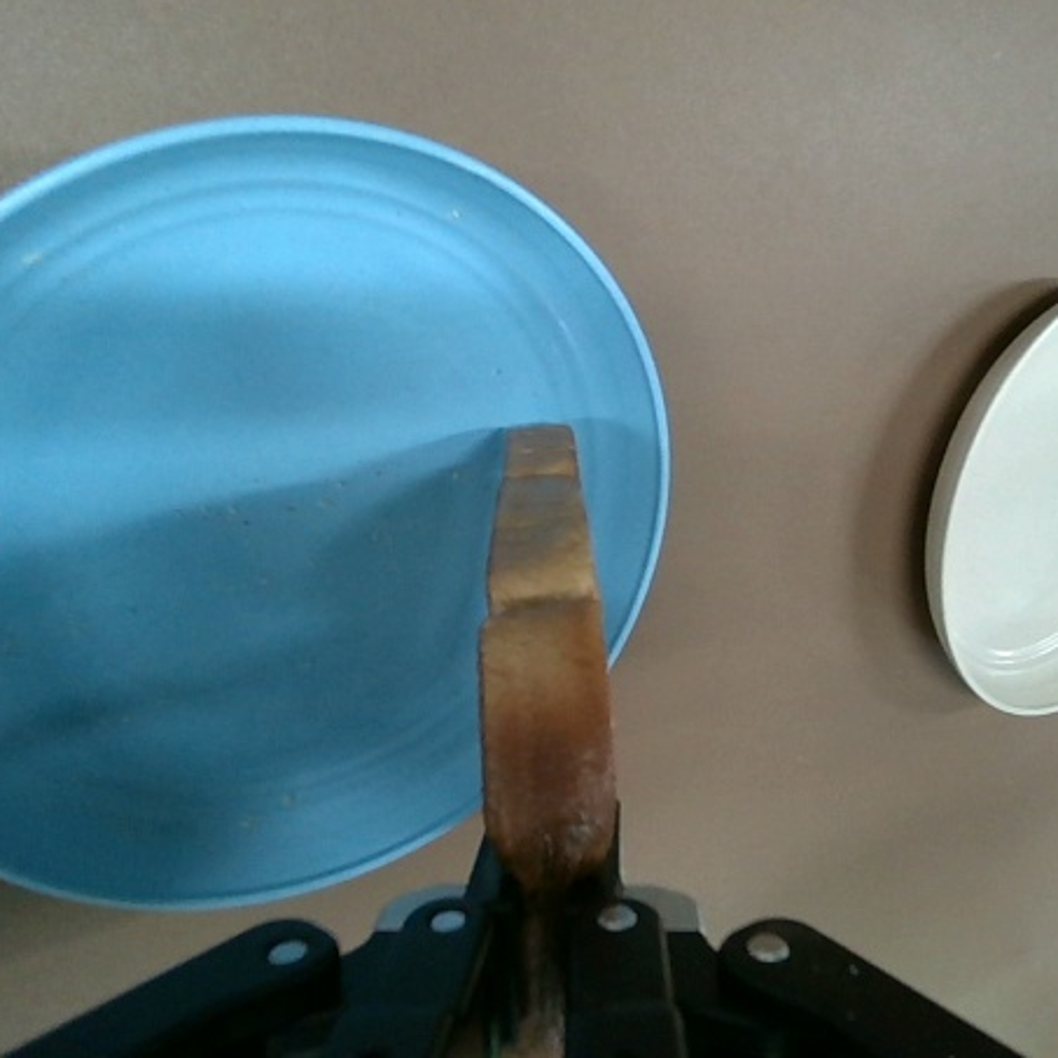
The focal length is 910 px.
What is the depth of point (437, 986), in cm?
10.1
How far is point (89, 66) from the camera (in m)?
0.194
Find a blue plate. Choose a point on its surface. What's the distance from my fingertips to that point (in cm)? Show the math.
Where the fingertips would meet: at (554, 849), depth ≈ 16.4 cm
Blue plate: at (190, 398), depth ≈ 22.1 cm
Ahead = object depth − fingertip depth = 22.1 − 16.4 = 5.7 cm
Right of the fingertips ≈ -9.3 cm
Down from the fingertips ≈ -8.9 cm
Total distance = √(ahead² + right² + down²) = √(5.7² + (-9.3)² + (-8.9)²) = 14.1 cm
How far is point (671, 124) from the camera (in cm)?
26.7
